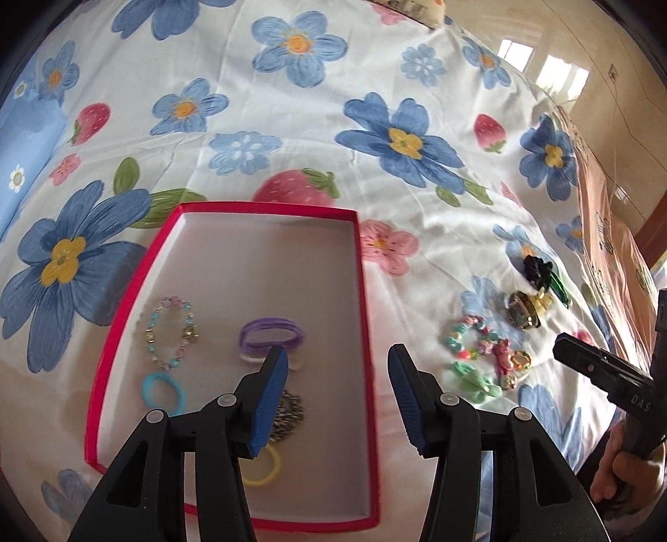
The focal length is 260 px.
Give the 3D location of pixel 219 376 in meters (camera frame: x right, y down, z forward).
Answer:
(-0.091, 0.070, 0.174)

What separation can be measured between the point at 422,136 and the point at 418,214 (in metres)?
0.284

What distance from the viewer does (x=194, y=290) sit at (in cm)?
21.5

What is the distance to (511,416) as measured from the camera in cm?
6.1

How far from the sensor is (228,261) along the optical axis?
0.241 m

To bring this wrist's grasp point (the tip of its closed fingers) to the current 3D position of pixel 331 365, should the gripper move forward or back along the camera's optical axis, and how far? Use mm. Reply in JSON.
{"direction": "forward", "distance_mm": 64}

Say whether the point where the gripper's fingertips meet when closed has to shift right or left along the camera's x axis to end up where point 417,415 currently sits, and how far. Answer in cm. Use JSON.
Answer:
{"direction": "right", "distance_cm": 2.6}

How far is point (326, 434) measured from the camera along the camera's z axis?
16.1 centimetres

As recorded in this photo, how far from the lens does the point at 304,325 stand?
0.700 ft

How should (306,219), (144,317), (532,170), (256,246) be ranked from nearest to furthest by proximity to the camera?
(144,317) → (256,246) → (306,219) → (532,170)

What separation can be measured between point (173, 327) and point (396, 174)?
38.0 cm

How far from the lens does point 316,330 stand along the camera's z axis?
0.697 ft

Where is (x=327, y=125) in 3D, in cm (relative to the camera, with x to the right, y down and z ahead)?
(-2.0, -29.4, 40.8)

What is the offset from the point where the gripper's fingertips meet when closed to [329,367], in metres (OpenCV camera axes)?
(-0.006, 0.029, 0.063)

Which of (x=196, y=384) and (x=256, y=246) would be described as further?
(x=256, y=246)

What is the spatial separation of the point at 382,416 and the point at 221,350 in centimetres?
13.6

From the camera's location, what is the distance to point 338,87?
1.246 ft

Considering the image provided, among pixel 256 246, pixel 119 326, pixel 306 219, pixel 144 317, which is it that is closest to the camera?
pixel 119 326

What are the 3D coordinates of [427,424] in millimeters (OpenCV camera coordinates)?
(28, 43, 67)

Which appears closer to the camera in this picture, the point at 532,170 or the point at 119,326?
the point at 119,326

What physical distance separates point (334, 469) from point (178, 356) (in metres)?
0.147

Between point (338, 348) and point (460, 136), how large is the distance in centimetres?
59.2

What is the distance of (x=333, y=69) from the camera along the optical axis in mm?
353

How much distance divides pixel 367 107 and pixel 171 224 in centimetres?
41.8

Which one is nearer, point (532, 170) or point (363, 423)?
point (363, 423)

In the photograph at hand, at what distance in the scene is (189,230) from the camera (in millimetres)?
256

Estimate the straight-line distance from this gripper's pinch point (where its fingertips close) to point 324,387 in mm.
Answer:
67
